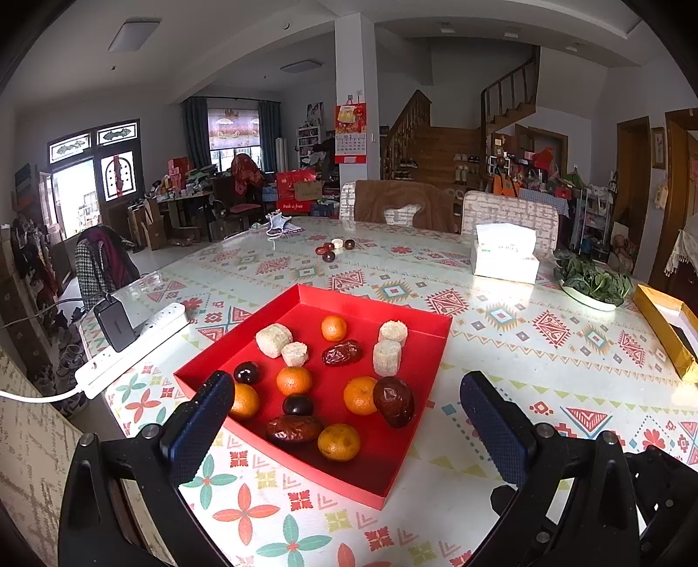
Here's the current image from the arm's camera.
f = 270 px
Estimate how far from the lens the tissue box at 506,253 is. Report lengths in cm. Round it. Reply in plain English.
The range from the camera to the tissue box at 506,253 is 46 centimetres.

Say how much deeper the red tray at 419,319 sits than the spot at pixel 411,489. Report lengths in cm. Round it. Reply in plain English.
Seen from the camera, the red tray at 419,319 lies further off than the spot at pixel 411,489 by about 17 centimetres.

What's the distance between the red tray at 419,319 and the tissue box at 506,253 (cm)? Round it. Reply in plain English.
The red tray at 419,319 and the tissue box at 506,253 are 28 centimetres apart.

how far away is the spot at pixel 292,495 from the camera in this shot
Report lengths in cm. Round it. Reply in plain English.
In this image, the depth of the spot at pixel 292,495 is roughly 16 centimetres.

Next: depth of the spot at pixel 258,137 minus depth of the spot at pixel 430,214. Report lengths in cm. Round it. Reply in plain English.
Taking the spot at pixel 430,214 as the reference, the spot at pixel 258,137 is farther away by 475 centimetres.

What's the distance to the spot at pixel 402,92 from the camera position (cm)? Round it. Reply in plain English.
The photo places the spot at pixel 402,92 at a depth of 415 centimetres.

